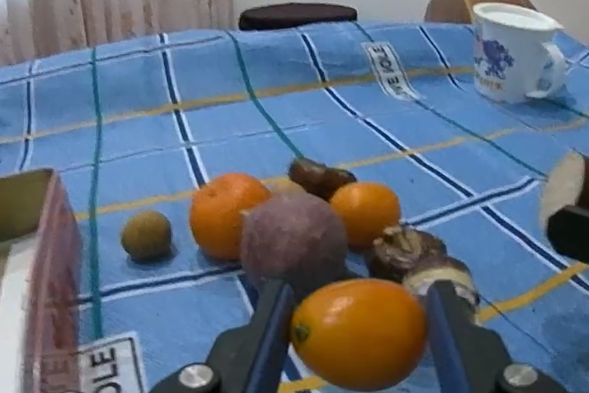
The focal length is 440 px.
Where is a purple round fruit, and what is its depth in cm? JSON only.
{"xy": [293, 242], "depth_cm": 17.4}
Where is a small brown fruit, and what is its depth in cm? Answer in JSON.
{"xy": [145, 236], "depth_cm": 21.1}
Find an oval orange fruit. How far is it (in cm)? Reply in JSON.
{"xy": [359, 335], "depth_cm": 10.6}
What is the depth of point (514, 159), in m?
0.334
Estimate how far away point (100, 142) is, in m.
0.335
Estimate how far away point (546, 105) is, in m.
0.458
